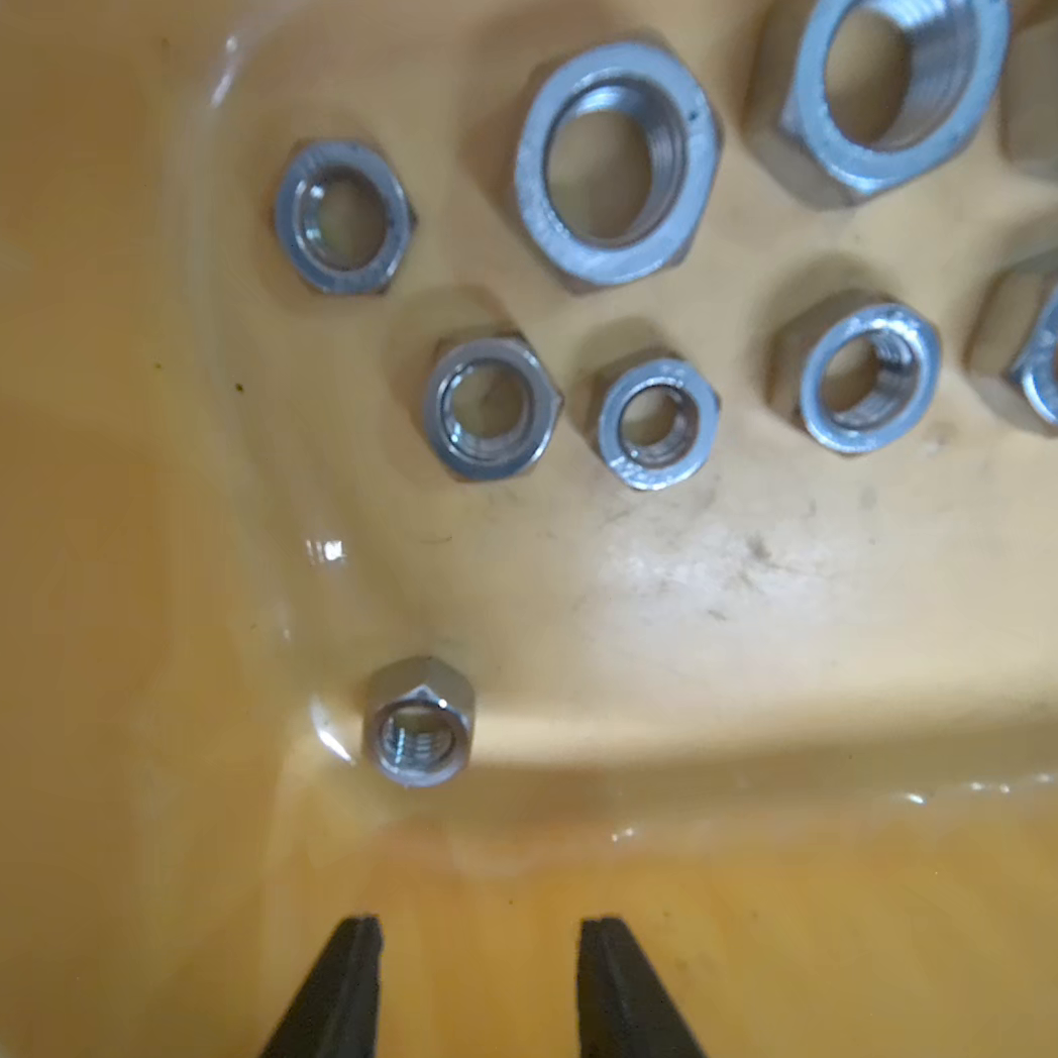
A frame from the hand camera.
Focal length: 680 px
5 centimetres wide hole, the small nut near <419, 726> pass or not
Yep.
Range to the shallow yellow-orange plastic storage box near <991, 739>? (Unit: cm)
It's about 14 centimetres away.
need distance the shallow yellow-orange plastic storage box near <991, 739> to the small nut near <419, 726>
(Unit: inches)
About 5 inches, straight-line.
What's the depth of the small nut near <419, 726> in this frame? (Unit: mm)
I'd estimate 130 millimetres.
